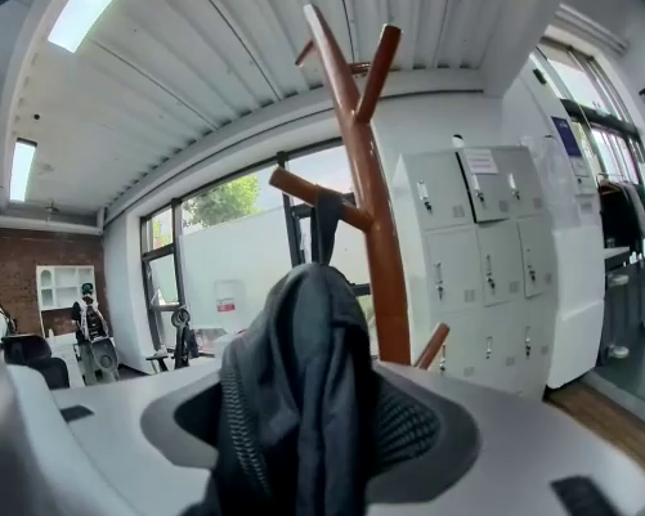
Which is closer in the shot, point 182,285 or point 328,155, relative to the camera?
point 328,155

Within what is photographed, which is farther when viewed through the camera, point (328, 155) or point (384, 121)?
point (328, 155)

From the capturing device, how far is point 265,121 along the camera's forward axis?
1.56m

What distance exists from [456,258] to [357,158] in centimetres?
102.4

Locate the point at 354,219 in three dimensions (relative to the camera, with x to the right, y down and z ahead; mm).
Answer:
(27, -32, 159)

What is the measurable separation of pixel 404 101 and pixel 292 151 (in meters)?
1.20

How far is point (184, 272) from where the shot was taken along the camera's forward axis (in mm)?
2211

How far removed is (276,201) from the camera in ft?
6.37

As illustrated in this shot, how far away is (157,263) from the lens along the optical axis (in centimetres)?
237.1

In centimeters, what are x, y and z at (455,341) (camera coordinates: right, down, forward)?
(74.1, 45.4, 92.4)

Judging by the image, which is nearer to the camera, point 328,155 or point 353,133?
point 353,133

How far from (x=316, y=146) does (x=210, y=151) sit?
112.6 cm

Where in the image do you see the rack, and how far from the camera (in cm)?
(362, 191), 16.6 cm

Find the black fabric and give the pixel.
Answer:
(291, 411)

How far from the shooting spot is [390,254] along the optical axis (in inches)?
6.22

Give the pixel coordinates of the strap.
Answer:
(323, 224)

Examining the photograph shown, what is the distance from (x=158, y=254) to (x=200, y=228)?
3.081 feet

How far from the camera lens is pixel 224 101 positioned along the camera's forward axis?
53.69 inches

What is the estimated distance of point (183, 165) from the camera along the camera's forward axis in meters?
1.80

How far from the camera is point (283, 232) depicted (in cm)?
189.3
